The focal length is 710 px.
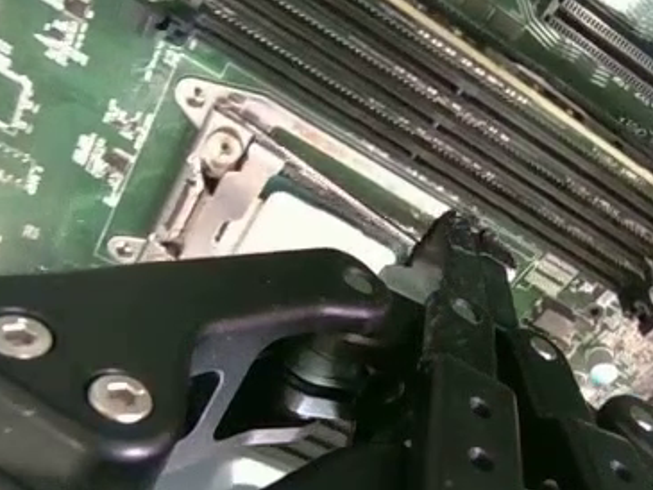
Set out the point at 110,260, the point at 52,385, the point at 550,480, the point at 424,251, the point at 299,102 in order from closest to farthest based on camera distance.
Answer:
the point at 52,385 → the point at 550,480 → the point at 424,251 → the point at 299,102 → the point at 110,260

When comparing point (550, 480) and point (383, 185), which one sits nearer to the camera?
point (550, 480)

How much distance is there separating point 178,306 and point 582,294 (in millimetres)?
144

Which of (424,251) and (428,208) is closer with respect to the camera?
(424,251)

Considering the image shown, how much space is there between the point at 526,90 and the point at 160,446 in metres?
0.129

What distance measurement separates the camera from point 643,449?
101 mm

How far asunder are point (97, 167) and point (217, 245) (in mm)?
38

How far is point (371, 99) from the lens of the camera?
176mm

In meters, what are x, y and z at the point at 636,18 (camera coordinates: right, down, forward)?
(0.069, -0.051, 0.156)

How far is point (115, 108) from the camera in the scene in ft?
0.628

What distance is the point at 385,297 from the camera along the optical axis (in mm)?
110

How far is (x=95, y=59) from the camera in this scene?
0.609 feet

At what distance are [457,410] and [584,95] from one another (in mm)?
110

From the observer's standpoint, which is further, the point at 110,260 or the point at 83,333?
the point at 110,260

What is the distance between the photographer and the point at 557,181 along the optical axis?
179mm

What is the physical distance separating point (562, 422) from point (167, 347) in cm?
5.3

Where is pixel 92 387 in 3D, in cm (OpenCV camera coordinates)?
(-2.3, 1.4, 7.2)

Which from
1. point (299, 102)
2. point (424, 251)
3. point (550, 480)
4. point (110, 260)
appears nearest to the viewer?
point (550, 480)

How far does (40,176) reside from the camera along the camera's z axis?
20.8 cm

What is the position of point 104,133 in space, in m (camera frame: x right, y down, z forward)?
(-0.057, -0.029, 0.196)

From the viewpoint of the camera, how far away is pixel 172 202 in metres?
0.199

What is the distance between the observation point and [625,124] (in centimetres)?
16.9
